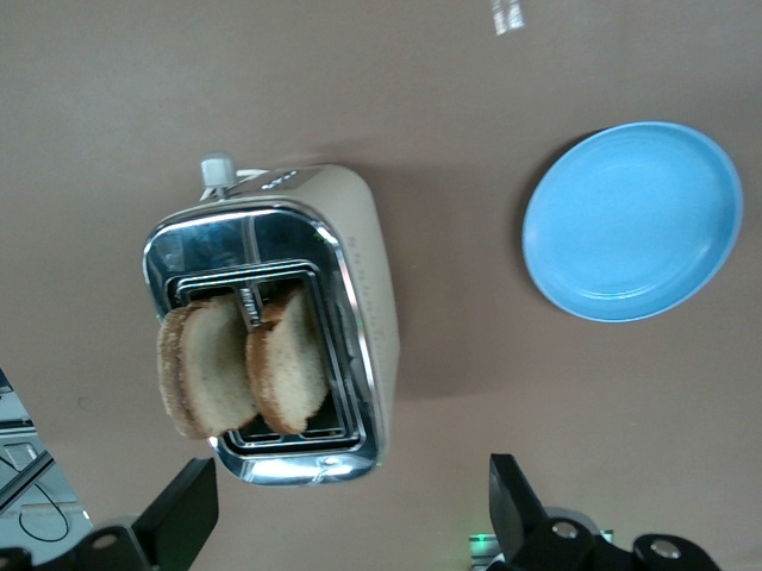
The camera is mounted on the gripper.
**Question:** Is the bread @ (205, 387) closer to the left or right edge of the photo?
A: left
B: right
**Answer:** A

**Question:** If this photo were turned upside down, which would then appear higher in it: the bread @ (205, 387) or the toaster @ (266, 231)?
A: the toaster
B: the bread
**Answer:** B

